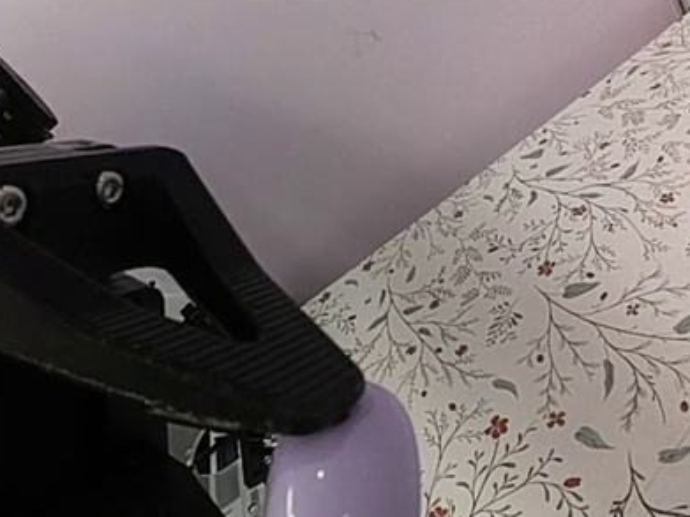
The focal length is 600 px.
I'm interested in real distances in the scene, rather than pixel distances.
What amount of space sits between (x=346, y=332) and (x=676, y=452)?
37.9 cm

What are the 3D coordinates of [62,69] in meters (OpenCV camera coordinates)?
(-0.329, -0.221, 0.627)

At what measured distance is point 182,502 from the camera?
14.0cm

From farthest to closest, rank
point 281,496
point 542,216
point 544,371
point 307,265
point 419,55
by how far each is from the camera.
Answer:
point 307,265
point 419,55
point 542,216
point 544,371
point 281,496

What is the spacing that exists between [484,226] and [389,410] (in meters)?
0.564

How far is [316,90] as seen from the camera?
27.68 inches

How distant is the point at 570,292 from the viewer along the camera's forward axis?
1.537ft

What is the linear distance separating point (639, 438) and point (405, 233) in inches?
16.72

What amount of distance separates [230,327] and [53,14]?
66.7cm

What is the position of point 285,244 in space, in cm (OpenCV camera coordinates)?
(-7.7, -1.8, 76.7)

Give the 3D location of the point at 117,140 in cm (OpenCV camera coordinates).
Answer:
(-27.1, -14.1, 67.3)

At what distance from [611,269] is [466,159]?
349 mm

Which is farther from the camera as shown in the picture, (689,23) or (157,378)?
(689,23)

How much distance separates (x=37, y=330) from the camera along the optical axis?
0.075 metres

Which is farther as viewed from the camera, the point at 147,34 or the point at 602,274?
the point at 147,34

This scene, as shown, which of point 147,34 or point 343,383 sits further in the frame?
point 147,34

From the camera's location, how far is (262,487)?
0.512 m

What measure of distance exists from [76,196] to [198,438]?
0.589m

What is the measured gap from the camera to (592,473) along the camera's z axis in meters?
0.336

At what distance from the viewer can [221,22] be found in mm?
649

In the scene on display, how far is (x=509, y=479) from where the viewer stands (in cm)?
37.2

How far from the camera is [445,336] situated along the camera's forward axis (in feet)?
1.740

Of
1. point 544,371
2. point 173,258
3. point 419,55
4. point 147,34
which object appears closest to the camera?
point 173,258
